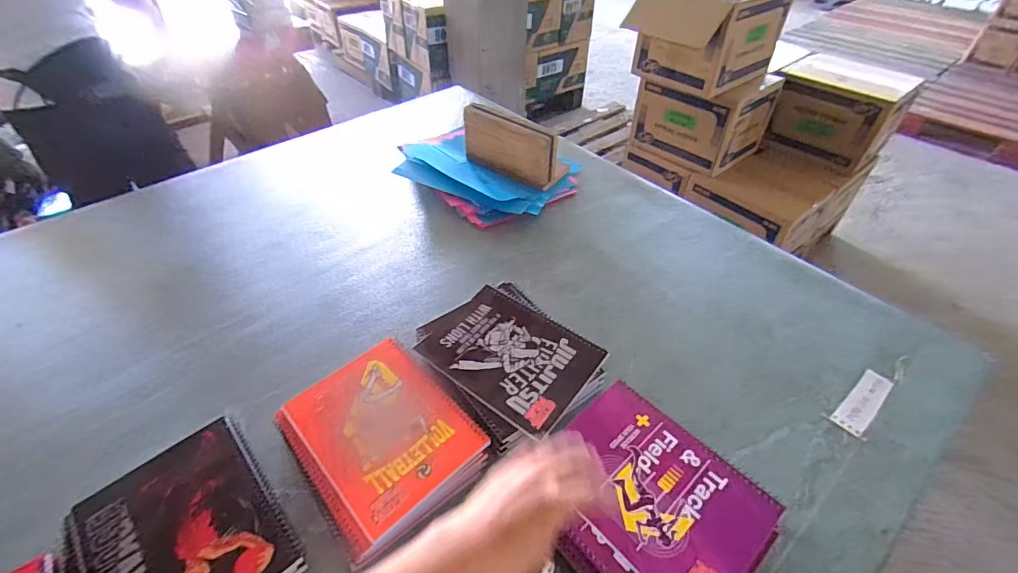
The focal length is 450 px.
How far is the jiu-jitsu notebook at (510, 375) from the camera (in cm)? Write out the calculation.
Opposite edges: (444, 313), (553, 431)
True size ≈ 20.2 cm
Apparent size = sqrt((553 - 444)^2 + (431 - 313)^2) = 161 px
Distance = focal length * true size / apparent size = 450 * 20.2 / 161 = 56.5 cm
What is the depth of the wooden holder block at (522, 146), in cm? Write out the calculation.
Opposite edges: (463, 125), (568, 170)
True size ≈ 22.1 cm
Apparent size = sqrt((568 - 463)^2 + (170 - 125)^2) = 114 px
Distance = focal length * true size / apparent size = 450 * 22.1 / 114 = 87.2 cm
